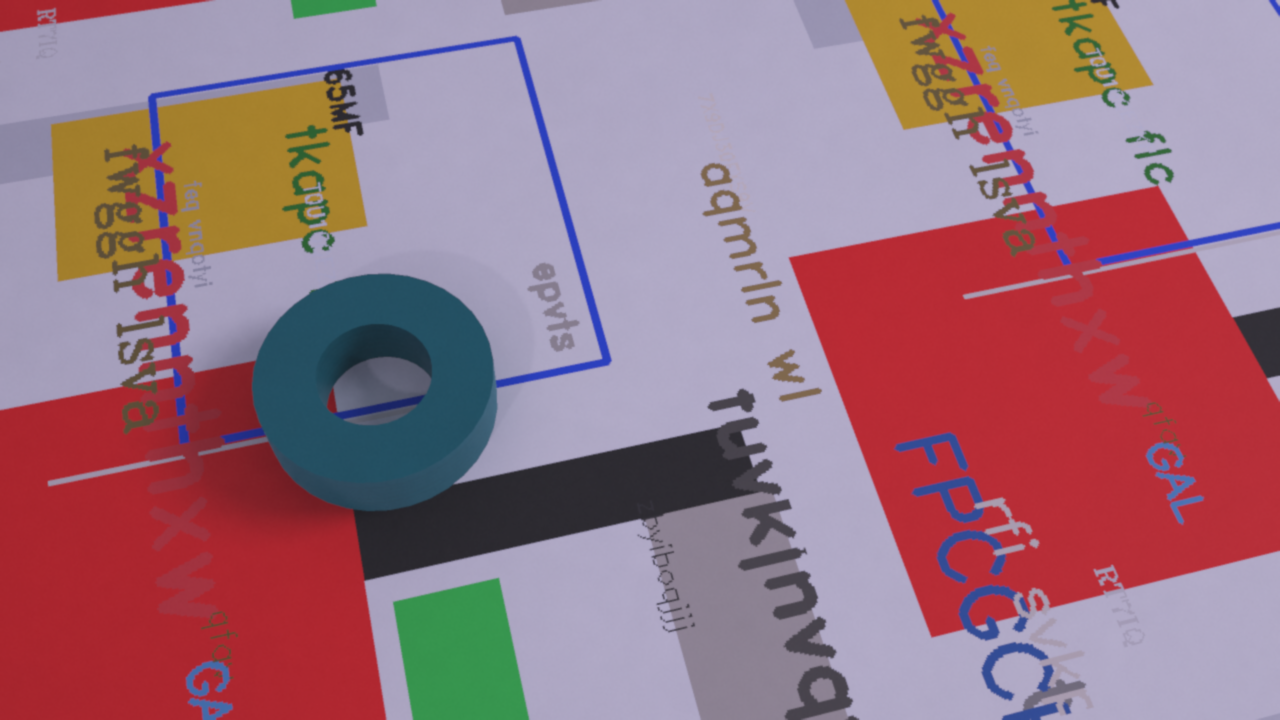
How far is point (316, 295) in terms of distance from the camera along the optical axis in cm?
36.2

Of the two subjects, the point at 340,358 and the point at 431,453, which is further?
the point at 340,358

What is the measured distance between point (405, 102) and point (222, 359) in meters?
0.109

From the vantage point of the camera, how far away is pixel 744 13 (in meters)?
0.450

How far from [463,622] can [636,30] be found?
0.218 m

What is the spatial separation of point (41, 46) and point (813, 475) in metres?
0.294

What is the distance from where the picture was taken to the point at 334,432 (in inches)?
13.44

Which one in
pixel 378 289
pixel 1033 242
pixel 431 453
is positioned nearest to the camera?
pixel 431 453

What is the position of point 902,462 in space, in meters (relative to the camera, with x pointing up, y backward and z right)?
(-0.030, -0.366, 0.076)

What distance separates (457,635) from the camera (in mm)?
335

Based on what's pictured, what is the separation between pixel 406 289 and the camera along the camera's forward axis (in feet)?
1.196

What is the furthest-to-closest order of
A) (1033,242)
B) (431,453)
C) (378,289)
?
1. (1033,242)
2. (378,289)
3. (431,453)

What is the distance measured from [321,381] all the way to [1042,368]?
8.38 inches

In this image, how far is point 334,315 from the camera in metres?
0.359

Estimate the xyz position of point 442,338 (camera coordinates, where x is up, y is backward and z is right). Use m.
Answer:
(0.006, -0.357, -0.056)

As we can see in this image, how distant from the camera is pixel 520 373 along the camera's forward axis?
37.4 cm

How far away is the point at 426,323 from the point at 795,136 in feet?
0.473

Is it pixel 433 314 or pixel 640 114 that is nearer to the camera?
pixel 433 314

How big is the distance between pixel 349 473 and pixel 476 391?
0.133ft

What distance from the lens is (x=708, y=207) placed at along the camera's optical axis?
0.407 meters

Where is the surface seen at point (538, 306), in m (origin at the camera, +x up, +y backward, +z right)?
(0.016, -0.386, -0.031)

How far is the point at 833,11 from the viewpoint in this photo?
0.452 meters

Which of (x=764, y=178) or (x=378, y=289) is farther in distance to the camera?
(x=764, y=178)
